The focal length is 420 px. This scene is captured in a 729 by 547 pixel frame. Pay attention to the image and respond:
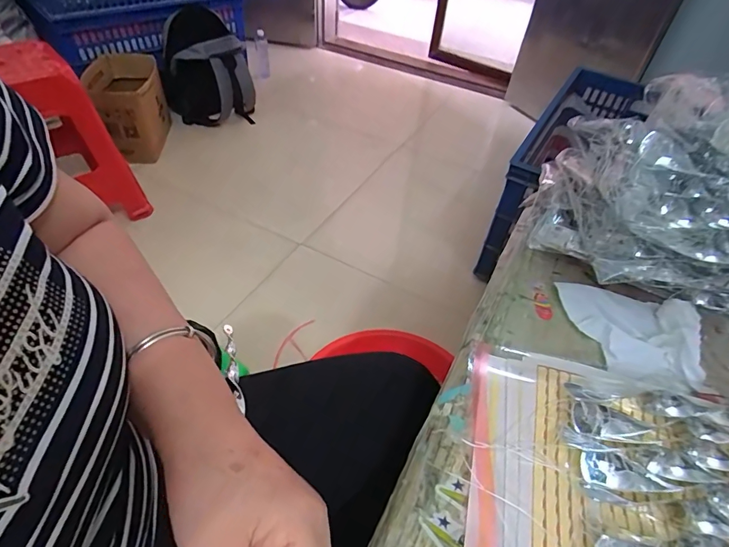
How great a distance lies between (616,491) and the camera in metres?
0.29

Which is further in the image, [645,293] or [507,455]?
[645,293]

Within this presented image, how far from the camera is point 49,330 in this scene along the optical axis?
17.4 cm

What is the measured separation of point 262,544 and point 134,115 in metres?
1.77

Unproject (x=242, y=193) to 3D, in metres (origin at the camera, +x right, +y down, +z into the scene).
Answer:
(-0.451, -0.293, 1.536)

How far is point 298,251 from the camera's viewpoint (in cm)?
144.4

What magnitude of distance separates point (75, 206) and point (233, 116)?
2032mm

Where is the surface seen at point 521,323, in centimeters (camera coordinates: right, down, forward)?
(15.7, 5.0, 41.5)

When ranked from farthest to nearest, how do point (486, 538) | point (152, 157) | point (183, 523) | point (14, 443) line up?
1. point (152, 157)
2. point (486, 538)
3. point (183, 523)
4. point (14, 443)

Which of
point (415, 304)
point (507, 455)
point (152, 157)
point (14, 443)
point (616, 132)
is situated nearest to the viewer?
point (14, 443)

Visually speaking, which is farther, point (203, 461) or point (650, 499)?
point (650, 499)

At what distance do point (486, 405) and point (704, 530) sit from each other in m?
0.15

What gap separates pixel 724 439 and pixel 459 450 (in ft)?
0.68

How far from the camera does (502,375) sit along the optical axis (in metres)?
0.34

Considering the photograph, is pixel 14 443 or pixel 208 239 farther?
pixel 208 239

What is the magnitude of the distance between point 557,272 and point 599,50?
8.187ft

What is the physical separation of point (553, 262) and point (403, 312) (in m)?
0.89

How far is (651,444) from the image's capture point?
0.31m

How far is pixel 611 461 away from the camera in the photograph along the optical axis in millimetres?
307

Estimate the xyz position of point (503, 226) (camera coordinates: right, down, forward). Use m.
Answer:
(0.420, -0.143, 1.263)

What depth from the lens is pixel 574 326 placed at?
0.42 m

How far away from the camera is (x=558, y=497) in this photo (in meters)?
0.29

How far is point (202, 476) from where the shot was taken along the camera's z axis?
0.19m
